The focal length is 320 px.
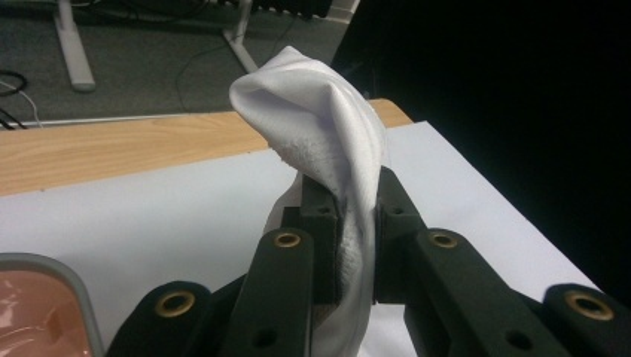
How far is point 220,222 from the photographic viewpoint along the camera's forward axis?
0.316 metres

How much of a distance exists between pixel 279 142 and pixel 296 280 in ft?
0.163

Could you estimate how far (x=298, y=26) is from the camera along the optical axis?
2258 mm

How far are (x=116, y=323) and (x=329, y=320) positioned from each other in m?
0.216

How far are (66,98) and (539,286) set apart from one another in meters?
1.423

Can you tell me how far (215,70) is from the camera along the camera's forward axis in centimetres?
154.5

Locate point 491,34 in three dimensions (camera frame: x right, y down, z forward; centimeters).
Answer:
(52.7, -43.2, 96.0)

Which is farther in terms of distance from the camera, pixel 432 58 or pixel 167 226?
pixel 432 58

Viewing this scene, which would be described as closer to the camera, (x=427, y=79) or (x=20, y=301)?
(x=20, y=301)

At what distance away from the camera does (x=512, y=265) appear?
0.444 metres

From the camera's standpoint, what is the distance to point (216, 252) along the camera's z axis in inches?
11.58

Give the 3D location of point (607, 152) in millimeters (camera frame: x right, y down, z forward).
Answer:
(637, -58, 699)

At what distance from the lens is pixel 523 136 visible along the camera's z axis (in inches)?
33.73

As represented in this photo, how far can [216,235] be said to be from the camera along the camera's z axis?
30.4 centimetres

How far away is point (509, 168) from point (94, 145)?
943 millimetres

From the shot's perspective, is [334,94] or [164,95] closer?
[334,94]

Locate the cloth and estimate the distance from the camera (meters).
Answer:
(328,127), 0.096 meters

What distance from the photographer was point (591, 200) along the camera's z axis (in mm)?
722
